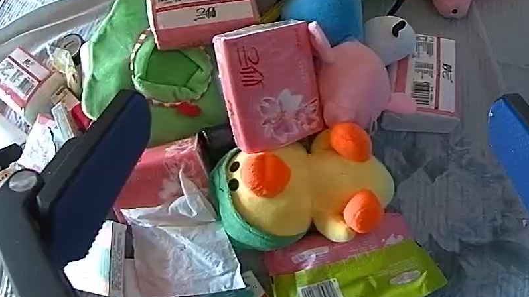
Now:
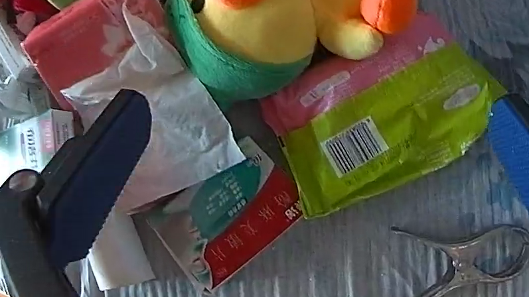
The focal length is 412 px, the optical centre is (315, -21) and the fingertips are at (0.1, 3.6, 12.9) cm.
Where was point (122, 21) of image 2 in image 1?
[177, 180]
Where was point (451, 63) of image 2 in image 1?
[403, 254]
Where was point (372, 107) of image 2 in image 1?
[339, 273]
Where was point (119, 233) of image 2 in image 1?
out of view
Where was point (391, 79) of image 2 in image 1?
[356, 258]
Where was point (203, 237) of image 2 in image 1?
out of view
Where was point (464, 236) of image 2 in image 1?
out of view
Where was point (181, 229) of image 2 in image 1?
out of view
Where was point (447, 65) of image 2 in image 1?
[400, 255]
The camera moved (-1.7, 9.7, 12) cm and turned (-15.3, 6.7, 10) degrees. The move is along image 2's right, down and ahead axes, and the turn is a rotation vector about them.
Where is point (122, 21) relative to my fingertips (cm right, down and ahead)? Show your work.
Match in image 1: (177, 180)
Lens distortion: too large to triangulate
Depth by eye: about 27.2 cm
Right of the camera: about -13.9 cm
Down from the camera: about 3.0 cm
From the fingertips = (right, down, depth) - fingertips = (-13.9, 3.0, 27.2) - (0.1, 3.6, 12.9) = (-14.0, -0.6, 14.3) cm
Between the fingers? no
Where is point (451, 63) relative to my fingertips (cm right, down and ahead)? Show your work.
Match in image 1: (403, 254)
Lens distortion: too large to triangulate
Depth by eye: about 28.3 cm
Right of the camera: about 9.9 cm
Down from the camera: about 6.1 cm
From the fingertips = (right, down, depth) - fingertips = (9.9, 6.1, 28.3) - (0.1, 3.6, 12.9) = (9.8, 2.5, 15.4) cm
Between the fingers? no
